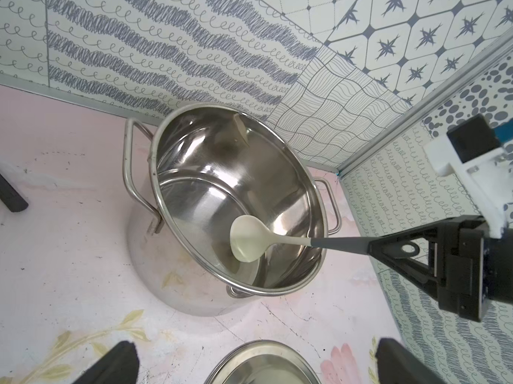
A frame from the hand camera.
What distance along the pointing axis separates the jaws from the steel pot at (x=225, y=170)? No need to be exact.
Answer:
Around 40 centimetres
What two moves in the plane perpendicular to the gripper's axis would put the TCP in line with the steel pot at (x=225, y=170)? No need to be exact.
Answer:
Left by 6 centimetres, down by 6 centimetres
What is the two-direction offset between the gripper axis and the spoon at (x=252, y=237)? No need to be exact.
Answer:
Left by 1 centimetre, down by 15 centimetres
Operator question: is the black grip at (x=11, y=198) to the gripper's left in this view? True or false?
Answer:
True
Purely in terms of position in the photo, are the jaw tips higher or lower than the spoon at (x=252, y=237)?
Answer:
Lower
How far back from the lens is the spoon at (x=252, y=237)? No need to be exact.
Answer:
Around 45 centimetres
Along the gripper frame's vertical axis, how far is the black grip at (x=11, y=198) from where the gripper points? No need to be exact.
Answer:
Down by 4 centimetres
